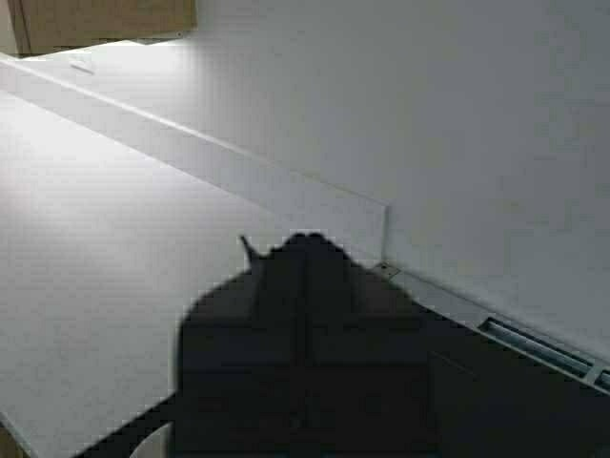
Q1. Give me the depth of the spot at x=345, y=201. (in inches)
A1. 38.8 inches.

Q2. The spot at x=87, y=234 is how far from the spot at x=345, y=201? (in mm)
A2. 443 millimeters.

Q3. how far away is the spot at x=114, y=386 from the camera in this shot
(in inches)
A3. 28.6 inches.

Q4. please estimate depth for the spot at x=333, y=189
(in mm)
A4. 994 millimeters.

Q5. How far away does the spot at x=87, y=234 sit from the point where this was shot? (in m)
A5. 1.036 meters.

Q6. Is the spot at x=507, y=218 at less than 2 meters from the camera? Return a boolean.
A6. True

